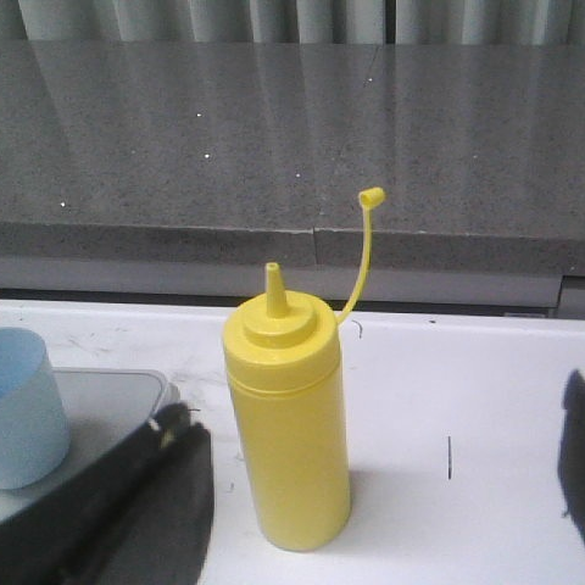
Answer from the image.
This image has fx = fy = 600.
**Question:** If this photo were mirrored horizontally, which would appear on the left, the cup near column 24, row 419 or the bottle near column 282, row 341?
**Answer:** the bottle

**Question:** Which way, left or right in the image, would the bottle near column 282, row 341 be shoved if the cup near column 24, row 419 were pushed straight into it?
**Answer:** right

